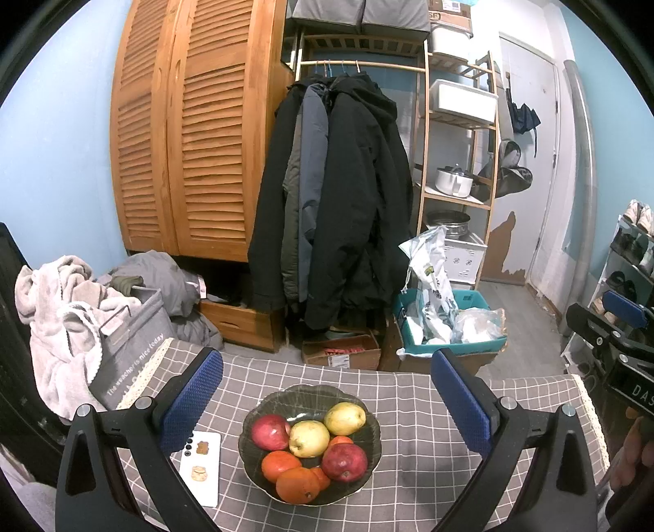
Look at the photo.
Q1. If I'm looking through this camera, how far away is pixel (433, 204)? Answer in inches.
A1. I'd estimate 42 in.

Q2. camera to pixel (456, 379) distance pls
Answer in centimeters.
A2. Around 8 cm.

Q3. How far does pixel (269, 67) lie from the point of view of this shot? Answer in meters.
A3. I'd estimate 0.53 m.

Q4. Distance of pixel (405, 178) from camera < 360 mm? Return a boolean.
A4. false

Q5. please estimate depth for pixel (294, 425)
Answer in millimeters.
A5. Depth: 368 mm.

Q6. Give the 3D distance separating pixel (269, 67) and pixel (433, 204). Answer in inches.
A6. Around 35 in, point to point.

